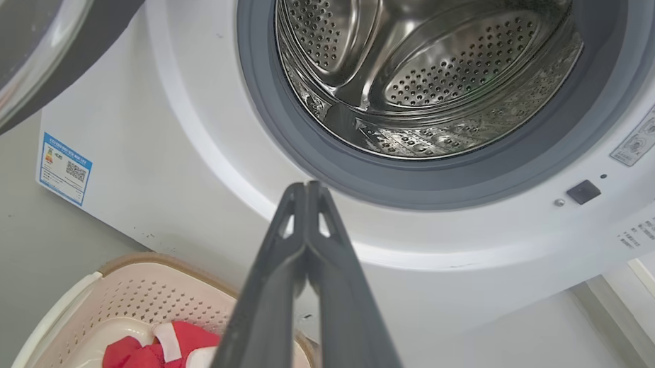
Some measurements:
Which is the closer of the two, point column 73, row 289 or point column 455, row 32? Return JSON.
Answer: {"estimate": "point column 73, row 289"}
Which is the closer of the two, point column 167, row 136 or point column 223, row 223? Return JSON.
Answer: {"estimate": "point column 167, row 136"}
What distance separates point column 301, row 175 from the camera in cm? Return JSON.
Answer: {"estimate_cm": 40.3}
What's the straight distance from point column 223, row 223 over to point column 73, row 289 in cm? Return JSON.
Answer: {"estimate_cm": 17.5}
Depth of point column 389, row 168 from the viewer in cm? Return JSON.
Answer: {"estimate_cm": 43.2}
Compute the depth of point column 218, row 312 in camera coordinates. Use cm. Return JSON.
Answer: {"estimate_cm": 46.1}
